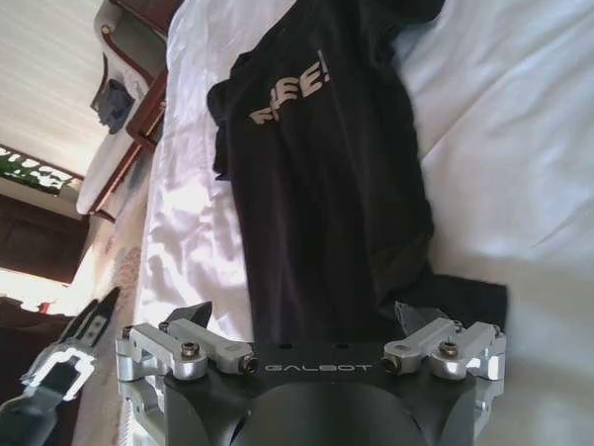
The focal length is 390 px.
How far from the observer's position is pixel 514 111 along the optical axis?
295mm

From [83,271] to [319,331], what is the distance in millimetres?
4644

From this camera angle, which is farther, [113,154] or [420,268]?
[113,154]

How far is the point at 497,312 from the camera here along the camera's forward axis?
0.836 feet

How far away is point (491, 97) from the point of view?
31.2cm

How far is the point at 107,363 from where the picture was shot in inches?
101.79

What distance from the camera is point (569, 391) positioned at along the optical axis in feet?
0.72

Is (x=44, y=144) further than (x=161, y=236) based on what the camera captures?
Yes

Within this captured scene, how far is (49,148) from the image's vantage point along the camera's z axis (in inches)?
159.10

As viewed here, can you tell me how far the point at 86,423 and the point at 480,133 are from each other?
10.079ft

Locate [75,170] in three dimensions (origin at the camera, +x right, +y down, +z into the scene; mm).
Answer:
(-2518, -596, 4298)

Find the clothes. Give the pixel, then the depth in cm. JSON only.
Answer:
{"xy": [319, 158], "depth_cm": 45.4}

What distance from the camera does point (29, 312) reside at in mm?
3117

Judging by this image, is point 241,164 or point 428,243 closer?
point 428,243

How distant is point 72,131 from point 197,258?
4.13 m

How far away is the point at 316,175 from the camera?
445mm

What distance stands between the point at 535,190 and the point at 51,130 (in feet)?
15.14

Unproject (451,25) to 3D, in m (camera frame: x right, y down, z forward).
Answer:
(0.147, -0.189, 0.369)
